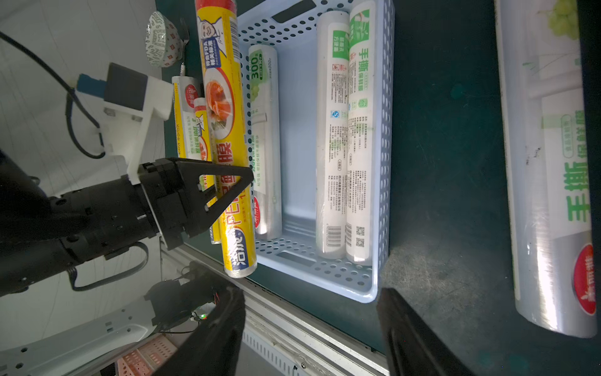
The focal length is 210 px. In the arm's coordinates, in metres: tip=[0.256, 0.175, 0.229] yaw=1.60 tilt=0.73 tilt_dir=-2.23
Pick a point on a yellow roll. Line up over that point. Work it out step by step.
Yellow roll: pixel (227, 130)
Where the gripper would land: (407, 221)
Gap right in the picture ≈ -0.143 m
Gap up in the picture ≈ 0.099 m
Picture right, in the arm's axes = (cos(yaw), sin(yaw)) = (cos(1.60), sin(1.60)) = (-0.029, 1.000)
Picture up, in the arm's axes = (-sin(yaw), cos(yaw)) = (-1.000, -0.029)
Move = gap right × picture right + gap up × picture up = -0.143 × (-0.029, 1.000) + 0.099 × (-1.000, -0.029) = (-0.095, -0.146) m
Goal = tip + move = (0.256, 0.175) + (-0.095, -0.146) = (0.161, 0.029) m
Distance to move = √((-0.095)² + (-0.146)²) = 0.174 m
Lined up before moving (within 0.02 m)? 0.174 ≥ 0.02, so no
